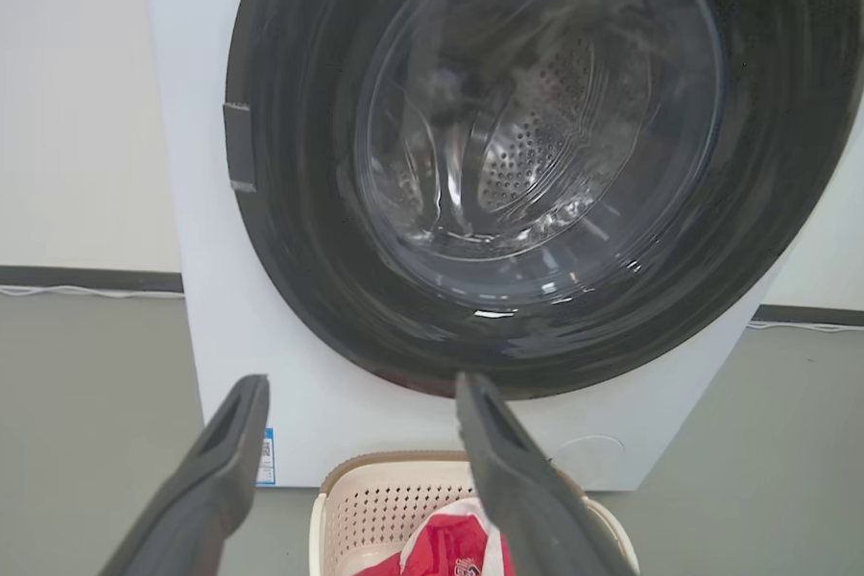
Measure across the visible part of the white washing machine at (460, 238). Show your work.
Real size ≈ 57.1 cm
Edge pixels: (180, 238), (793, 238)
Size in the image = 793 - 180 = 613 px
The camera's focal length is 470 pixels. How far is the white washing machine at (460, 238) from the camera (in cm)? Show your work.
Depth = focal length · real size / size in the image = 470 · 57.1 / 613 = 43.8 cm
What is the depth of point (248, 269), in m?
0.471
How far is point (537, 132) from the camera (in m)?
0.434
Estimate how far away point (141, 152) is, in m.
0.906
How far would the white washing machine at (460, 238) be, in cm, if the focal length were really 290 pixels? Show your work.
Depth = focal length · real size / size in the image = 290 · 57.1 / 613 = 27.0 cm
